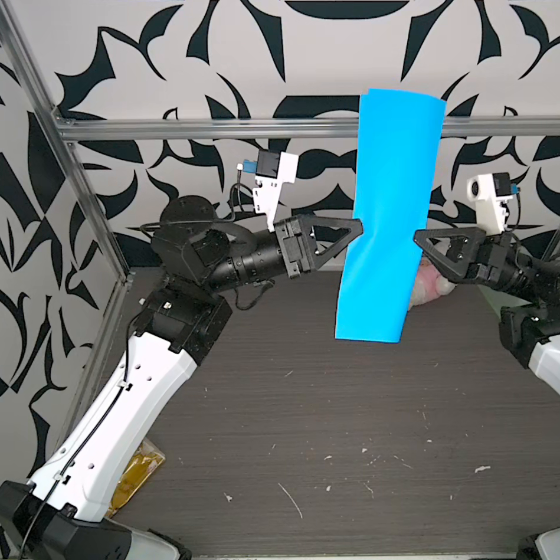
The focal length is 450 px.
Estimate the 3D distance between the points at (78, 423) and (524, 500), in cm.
78.9
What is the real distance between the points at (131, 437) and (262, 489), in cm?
49.2
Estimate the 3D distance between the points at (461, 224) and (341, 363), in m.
0.49
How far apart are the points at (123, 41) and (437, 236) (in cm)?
69.8
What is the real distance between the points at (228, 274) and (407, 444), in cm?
59.0
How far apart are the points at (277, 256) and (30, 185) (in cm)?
66.3
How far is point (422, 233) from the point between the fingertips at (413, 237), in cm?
1.2
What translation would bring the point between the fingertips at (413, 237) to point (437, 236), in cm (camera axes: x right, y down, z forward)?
3.0, -0.1, -0.1
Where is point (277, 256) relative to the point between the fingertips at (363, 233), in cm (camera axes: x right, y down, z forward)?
-10.2, 3.1, -2.9
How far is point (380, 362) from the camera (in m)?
1.03
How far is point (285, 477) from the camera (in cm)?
87.9
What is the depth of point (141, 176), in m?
1.04
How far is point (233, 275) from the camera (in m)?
0.51
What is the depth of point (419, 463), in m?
0.89
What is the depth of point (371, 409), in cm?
96.6
